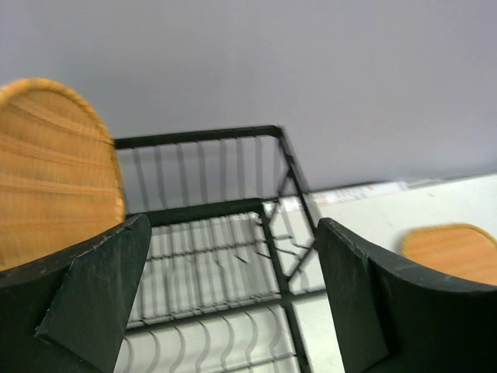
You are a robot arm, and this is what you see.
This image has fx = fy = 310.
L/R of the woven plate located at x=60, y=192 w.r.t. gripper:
left
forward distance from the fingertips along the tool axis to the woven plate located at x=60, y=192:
7.4 cm
